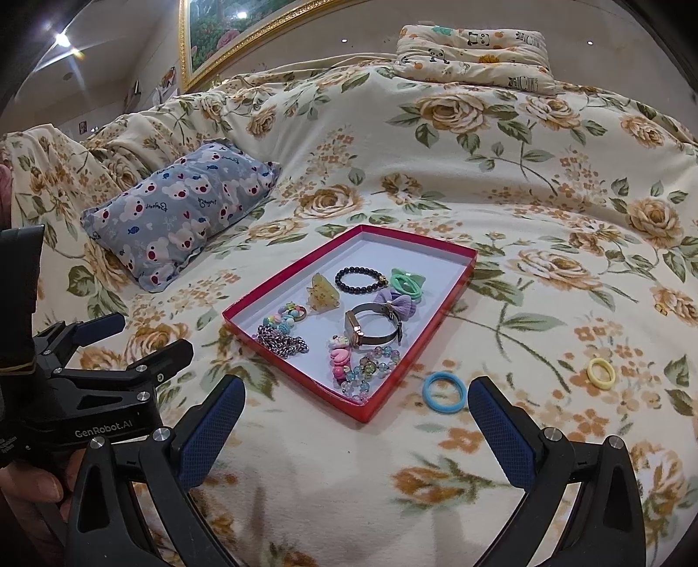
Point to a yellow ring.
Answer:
(601,372)

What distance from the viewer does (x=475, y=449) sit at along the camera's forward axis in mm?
152

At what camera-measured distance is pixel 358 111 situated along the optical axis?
574mm

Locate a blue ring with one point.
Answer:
(444, 391)

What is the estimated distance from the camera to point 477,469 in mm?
137

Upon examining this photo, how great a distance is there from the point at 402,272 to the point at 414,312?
0.063 meters

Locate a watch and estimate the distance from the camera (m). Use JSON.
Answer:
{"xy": [371, 327], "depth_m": 0.290}

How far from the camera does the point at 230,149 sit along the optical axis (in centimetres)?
72.7

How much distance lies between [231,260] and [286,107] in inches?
21.56

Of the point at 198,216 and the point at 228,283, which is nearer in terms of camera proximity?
the point at 228,283

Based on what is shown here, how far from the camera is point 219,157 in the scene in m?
0.643

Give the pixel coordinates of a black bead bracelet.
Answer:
(359, 279)

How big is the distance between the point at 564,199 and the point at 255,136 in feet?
3.108

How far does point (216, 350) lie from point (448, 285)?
0.317 metres

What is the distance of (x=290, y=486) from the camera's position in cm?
14.4

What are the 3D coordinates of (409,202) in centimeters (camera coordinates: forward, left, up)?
(59.6, -13.1, 22.6)

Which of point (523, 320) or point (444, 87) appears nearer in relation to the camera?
point (523, 320)

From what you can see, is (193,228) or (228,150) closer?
(193,228)

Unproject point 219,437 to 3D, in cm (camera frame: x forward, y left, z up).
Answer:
(8.3, 5.1, -5.3)

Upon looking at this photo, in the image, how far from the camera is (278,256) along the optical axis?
0.504m

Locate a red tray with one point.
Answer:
(453, 284)

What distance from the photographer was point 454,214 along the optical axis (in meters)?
0.531

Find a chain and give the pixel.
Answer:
(281, 343)
